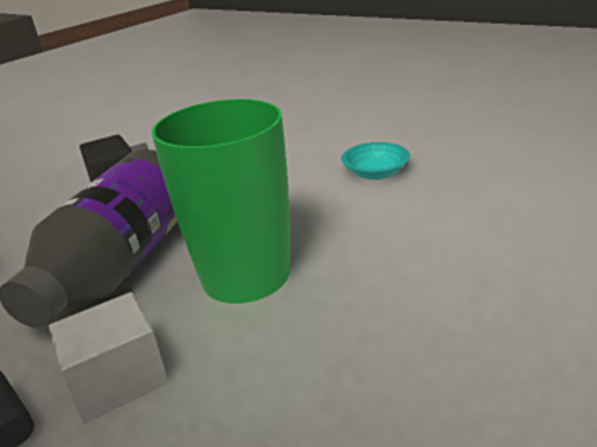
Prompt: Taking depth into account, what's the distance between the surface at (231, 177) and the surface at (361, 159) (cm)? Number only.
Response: 20.2

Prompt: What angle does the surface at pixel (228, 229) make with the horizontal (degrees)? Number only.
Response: 86

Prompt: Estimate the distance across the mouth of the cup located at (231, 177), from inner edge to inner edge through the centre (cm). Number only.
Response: 6.5

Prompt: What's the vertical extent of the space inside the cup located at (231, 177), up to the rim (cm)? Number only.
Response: 9.8

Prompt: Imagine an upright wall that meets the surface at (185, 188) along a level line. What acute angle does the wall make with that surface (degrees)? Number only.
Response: 2

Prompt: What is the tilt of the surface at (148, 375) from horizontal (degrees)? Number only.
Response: 90

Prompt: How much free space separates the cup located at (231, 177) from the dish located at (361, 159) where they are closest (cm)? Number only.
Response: 10.0

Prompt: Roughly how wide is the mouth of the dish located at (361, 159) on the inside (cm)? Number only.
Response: 4.7

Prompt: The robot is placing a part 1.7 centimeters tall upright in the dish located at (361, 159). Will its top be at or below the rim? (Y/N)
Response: N

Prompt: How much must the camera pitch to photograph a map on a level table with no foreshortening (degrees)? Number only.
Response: 59

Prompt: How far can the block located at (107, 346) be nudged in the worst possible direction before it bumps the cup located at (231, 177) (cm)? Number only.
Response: 4.0

